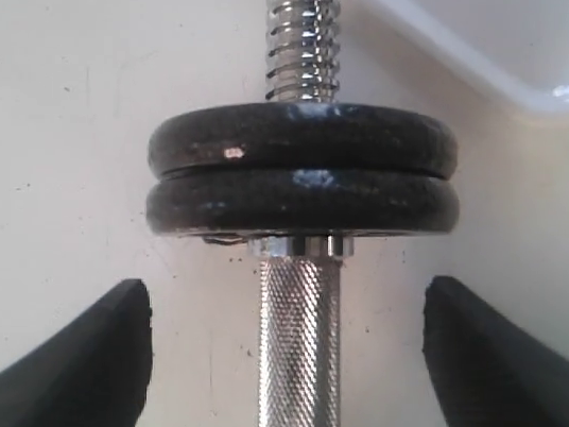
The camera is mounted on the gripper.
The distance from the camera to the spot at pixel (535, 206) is 0.221 metres.
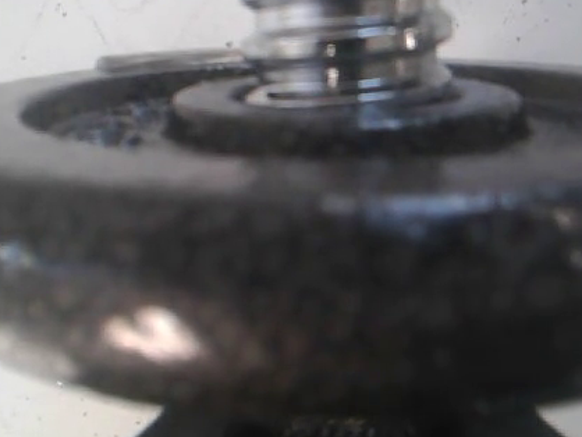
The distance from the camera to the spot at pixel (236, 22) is 0.132 metres.
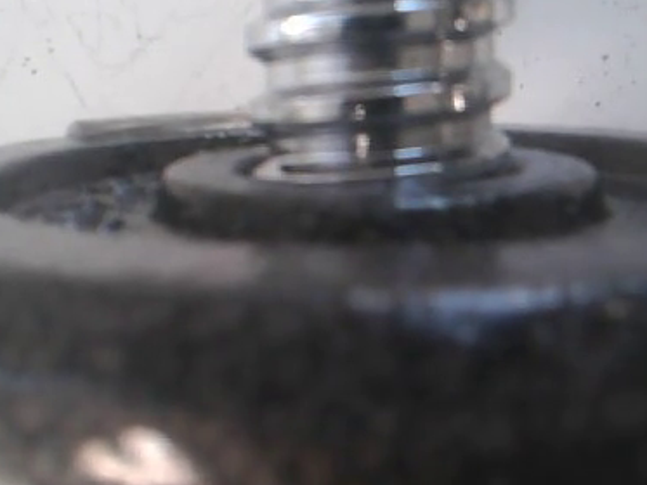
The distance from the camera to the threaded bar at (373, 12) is 0.085 metres.
